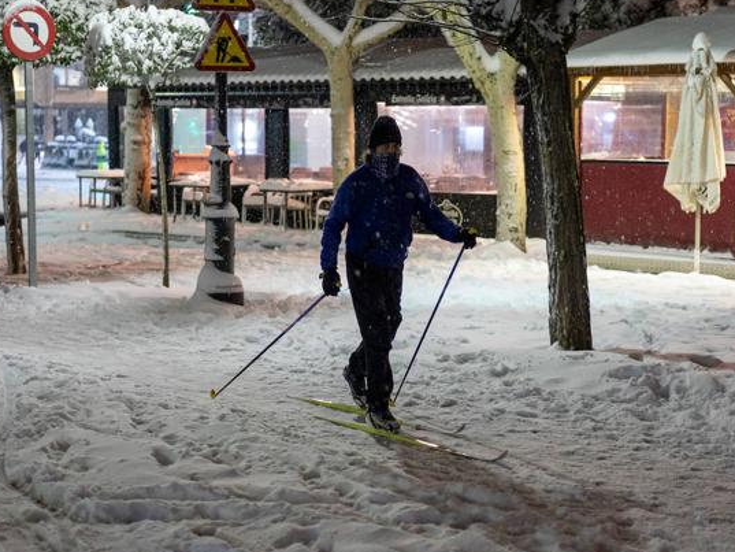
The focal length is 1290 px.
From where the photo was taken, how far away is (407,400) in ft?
27.2

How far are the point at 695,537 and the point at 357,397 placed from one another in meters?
2.86

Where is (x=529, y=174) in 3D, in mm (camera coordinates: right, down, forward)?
(2646, -1659, 21087)

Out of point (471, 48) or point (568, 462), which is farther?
point (471, 48)

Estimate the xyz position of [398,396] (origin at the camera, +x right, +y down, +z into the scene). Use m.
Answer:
(0.21, 0.79, 8.42)

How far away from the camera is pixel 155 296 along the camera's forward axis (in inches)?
515

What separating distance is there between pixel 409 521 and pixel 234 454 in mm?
1424

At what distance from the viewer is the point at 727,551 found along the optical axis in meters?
5.20

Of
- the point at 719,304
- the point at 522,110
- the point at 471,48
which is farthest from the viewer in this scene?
the point at 522,110

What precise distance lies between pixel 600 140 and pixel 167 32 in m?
6.34

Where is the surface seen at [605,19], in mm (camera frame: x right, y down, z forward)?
(5576, -5993, 30133)

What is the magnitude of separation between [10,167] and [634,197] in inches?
313

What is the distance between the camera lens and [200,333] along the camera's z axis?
11228 millimetres

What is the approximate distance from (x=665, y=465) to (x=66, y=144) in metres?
50.9

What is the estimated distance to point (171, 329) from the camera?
11.4 metres

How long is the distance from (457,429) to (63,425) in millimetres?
2239

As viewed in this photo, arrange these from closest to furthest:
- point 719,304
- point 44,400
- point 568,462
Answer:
point 568,462 → point 44,400 → point 719,304

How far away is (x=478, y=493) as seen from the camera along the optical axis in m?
5.91

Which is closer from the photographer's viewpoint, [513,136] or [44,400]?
[44,400]

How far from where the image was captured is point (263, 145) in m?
25.6

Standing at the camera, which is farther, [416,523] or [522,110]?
[522,110]

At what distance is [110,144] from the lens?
30374 millimetres

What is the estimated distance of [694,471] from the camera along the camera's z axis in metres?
6.55
